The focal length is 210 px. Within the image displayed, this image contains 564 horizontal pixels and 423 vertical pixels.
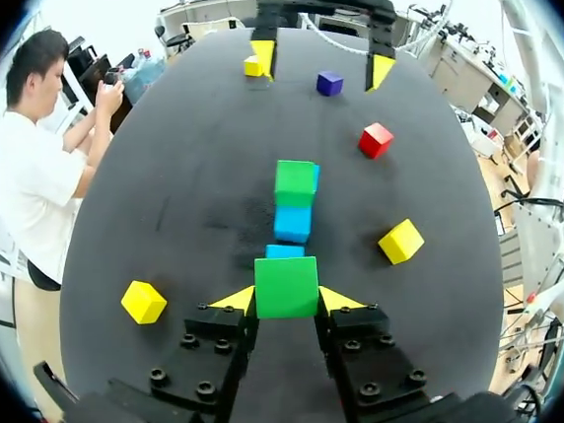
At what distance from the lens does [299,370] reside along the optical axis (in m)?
0.153

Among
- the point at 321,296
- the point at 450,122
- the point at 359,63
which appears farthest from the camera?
the point at 359,63

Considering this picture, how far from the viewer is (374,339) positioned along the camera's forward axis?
6.2 centimetres

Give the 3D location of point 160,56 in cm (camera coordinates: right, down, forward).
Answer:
(-113.7, -142.5, 126.4)

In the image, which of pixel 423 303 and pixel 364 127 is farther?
pixel 364 127

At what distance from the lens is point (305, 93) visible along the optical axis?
299mm

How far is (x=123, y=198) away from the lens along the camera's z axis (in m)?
0.222

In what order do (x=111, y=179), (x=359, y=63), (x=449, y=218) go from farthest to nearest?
(x=359, y=63)
(x=111, y=179)
(x=449, y=218)

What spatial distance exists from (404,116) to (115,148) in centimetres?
50.2

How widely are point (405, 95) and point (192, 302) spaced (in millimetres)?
490

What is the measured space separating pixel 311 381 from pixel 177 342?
5.36 inches

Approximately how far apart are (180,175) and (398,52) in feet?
2.272

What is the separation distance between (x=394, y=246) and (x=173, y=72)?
1.759 ft

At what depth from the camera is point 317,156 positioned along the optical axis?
24.5cm

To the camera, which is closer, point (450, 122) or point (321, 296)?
point (321, 296)

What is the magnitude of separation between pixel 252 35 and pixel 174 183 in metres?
0.188

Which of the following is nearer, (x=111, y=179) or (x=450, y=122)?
(x=111, y=179)

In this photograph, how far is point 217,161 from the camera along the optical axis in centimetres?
24.2

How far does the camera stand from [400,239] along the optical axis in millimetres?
172

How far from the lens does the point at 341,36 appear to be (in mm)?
439

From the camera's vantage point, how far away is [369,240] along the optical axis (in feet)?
0.669

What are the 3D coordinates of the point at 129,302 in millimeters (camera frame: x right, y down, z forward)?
(-146, 86, 145)

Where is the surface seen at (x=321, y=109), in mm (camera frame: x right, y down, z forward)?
(59, -153, 282)
